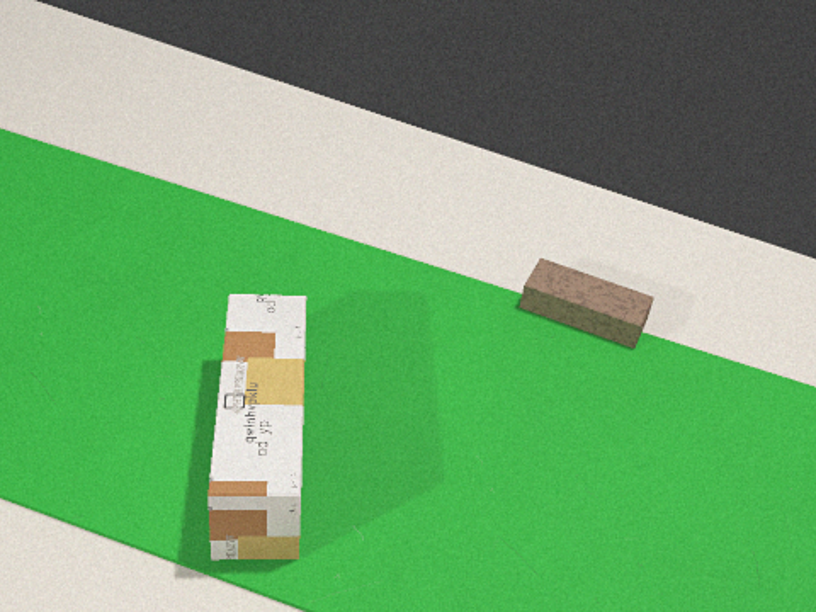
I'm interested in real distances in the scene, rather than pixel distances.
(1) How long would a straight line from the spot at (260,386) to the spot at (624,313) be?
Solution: About 20.4 cm.
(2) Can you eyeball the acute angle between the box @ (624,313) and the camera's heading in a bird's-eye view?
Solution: About 70 degrees.
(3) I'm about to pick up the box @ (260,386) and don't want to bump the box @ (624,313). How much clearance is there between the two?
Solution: About 12.3 cm.
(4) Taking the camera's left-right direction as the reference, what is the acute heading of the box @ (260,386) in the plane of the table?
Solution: About 87 degrees.
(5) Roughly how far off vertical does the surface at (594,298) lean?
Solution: About 89 degrees.
